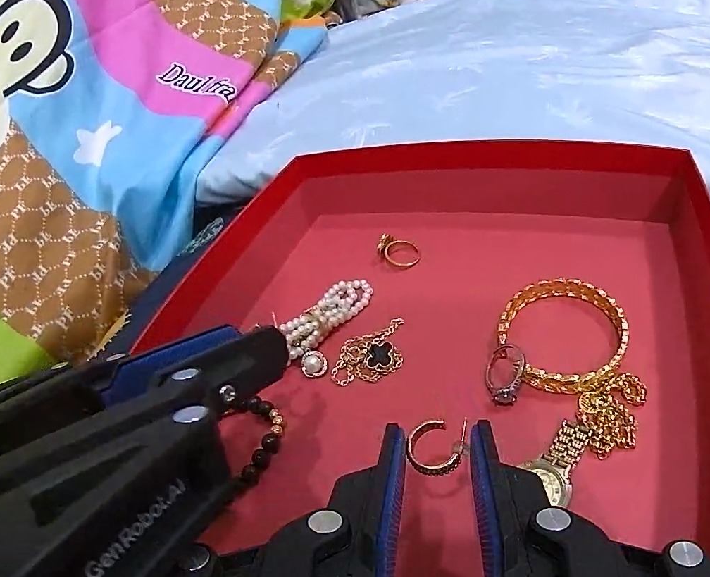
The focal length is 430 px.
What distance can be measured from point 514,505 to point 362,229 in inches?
8.57

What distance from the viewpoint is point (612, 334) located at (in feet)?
0.530

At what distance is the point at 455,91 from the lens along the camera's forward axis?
332 millimetres

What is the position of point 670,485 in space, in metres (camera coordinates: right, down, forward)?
(0.105, 0.066, 0.108)

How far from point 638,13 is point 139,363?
0.784m

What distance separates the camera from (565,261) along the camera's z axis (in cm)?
20.2

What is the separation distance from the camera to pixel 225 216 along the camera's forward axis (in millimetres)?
379

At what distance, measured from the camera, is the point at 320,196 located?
0.291 meters

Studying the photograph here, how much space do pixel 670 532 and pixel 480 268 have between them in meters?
0.154

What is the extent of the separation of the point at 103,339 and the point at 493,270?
11.54 inches

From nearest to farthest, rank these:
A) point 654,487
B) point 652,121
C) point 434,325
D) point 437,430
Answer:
point 654,487, point 437,430, point 434,325, point 652,121

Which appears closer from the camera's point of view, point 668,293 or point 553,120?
point 668,293

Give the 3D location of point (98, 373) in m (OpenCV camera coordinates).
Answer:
(-0.083, 0.024, 0.121)

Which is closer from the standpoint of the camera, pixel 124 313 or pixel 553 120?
pixel 553 120

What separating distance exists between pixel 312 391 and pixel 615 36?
1.742ft

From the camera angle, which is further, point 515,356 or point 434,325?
point 434,325

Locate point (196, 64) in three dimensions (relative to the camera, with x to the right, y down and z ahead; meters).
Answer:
(-0.206, -0.274, 0.462)

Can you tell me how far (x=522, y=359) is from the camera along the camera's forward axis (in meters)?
0.158

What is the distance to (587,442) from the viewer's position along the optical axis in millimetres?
131

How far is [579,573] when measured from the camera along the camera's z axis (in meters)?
0.051

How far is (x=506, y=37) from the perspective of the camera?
0.451 metres

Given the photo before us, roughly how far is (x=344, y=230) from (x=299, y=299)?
0.062m

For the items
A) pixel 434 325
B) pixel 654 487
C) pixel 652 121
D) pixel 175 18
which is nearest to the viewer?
pixel 654 487
